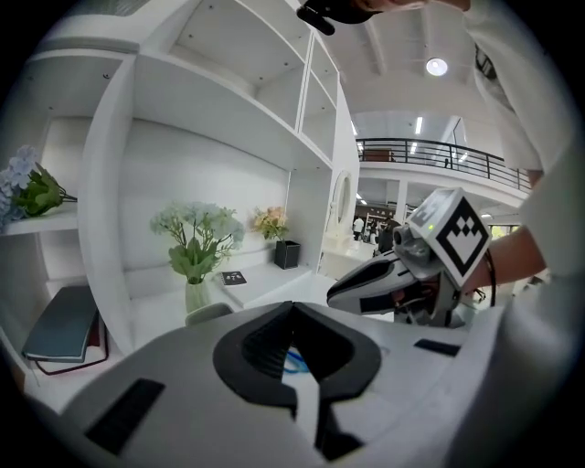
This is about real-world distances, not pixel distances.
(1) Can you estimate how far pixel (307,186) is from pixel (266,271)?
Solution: The direct distance between pixel (266,271) and pixel (307,186) works out to 44.6 cm.
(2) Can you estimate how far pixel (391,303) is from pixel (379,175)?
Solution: The direct distance between pixel (379,175) and pixel (391,303) works out to 434.1 cm.
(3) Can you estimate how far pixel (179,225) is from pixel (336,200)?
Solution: The direct distance between pixel (336,200) and pixel (179,225) works out to 131.7 cm.
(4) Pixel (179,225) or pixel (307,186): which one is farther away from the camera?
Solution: Depth comparison of pixel (179,225) and pixel (307,186): the farther is pixel (307,186).
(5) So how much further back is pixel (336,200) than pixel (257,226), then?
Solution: The extra depth of pixel (336,200) over pixel (257,226) is 74.7 cm.
